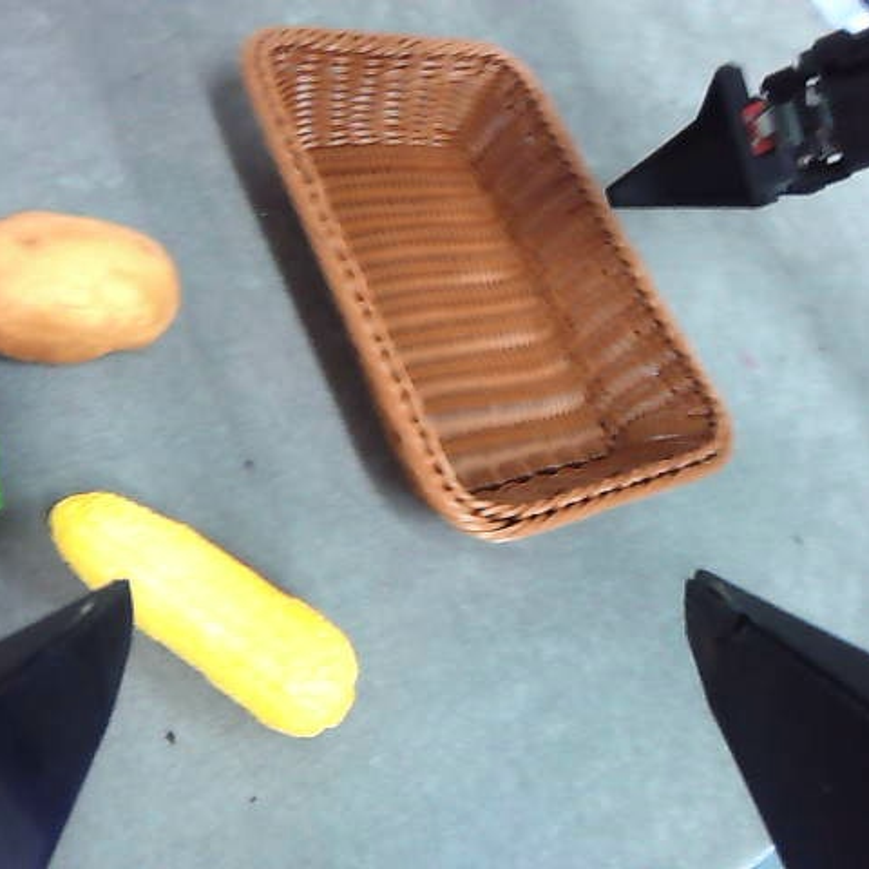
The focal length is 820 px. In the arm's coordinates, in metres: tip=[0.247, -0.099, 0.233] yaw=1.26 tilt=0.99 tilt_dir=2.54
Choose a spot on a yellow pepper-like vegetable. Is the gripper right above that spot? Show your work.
Yellow pepper-like vegetable: pixel (203, 611)
Where the gripper would land: (179, 809)
Offset right in the picture ≈ -0.007 m, after correcting for the viewing angle (in raw pixels, the point is right of the landing spot)
Offset up in the picture ≈ 0.061 m
Picture right, in the arm's axes = (cos(yaw), sin(yaw)) = (cos(1.26), sin(1.26)) = (0.306, 0.952)
Picture up, in the arm's axes = (-sin(yaw), cos(yaw)) = (-0.952, 0.306)
Move = offset right × picture right + offset up × picture up = -0.007 × (0.306, 0.952) + 0.061 × (-0.952, 0.306) = (-0.060, 0.012) m
Goal = tip + move = (0.247, -0.099) + (-0.060, 0.012) = (0.187, -0.087) m
Distance to move = √((-0.060)² + 0.012²) = 0.061 m
Lined up (within 0.02 m)? 0.061 ≥ 0.02, so no
